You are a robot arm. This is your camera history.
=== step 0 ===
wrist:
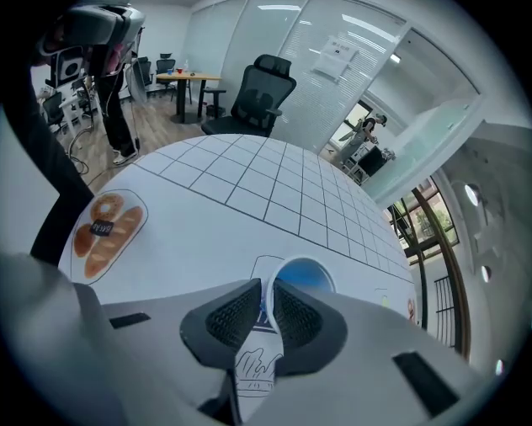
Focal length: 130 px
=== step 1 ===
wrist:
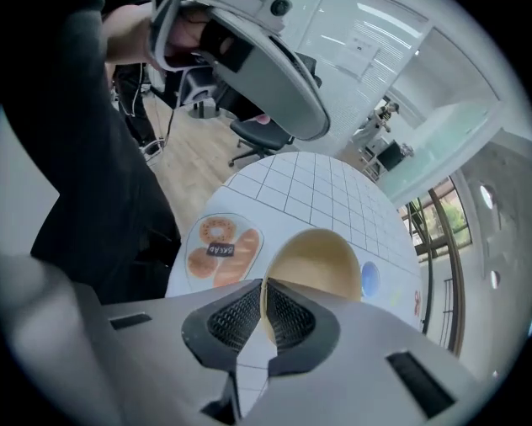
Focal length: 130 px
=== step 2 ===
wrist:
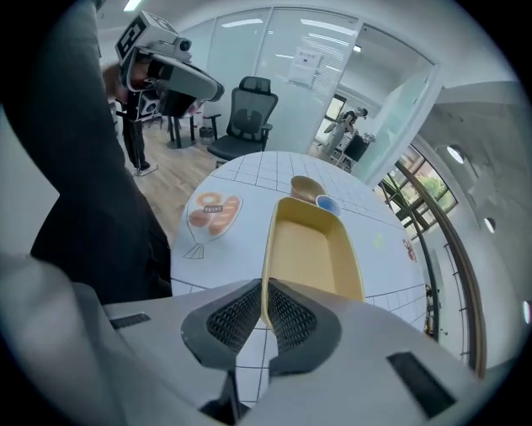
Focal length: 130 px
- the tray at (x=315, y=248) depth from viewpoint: 162 mm
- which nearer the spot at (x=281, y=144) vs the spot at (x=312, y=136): The spot at (x=312, y=136)
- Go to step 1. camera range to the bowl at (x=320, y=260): 131 mm
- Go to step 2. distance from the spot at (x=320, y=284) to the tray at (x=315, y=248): 47 mm
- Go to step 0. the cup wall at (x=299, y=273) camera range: 127 mm
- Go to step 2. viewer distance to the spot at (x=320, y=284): 138 mm
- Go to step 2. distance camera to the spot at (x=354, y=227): 379 mm
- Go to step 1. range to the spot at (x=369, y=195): 459 mm
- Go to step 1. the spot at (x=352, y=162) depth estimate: 2325 mm
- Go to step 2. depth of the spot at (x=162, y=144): 1807 mm
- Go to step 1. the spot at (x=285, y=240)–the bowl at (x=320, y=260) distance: 128 mm
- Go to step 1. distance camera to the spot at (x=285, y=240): 256 mm
